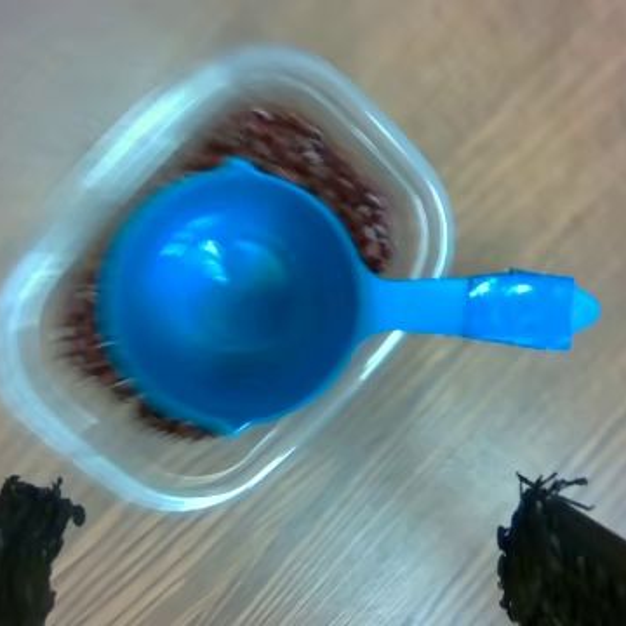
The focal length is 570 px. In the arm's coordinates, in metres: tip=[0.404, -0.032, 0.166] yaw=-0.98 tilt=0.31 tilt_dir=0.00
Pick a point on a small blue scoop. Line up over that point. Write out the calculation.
Small blue scoop: pixel (244, 298)
Going straight down, the gripper lands at: (232, 338)
Offset right in the picture ≈ 0.005 m
Offset up in the picture ≈ 0.016 m
Picture right, in the arm's axes = (cos(yaw), sin(yaw)) = (cos(-0.98), sin(-0.98)) = (0.557, -0.830)
Picture up, in the arm's axes = (-sin(yaw), cos(yaw)) = (0.830, 0.557)
Move = offset right × picture right + offset up × picture up = 0.005 × (0.557, -0.830) + 0.016 × (0.830, 0.557) = (0.016, 0.005) m
Target = tip + move = (0.404, -0.032) + (0.016, 0.005) = (0.420, -0.027) m
Distance to move = √(0.016² + 0.005²) = 0.017 m
Already lined up (within 0.02 m)? 0.017 < 0.02, so yes
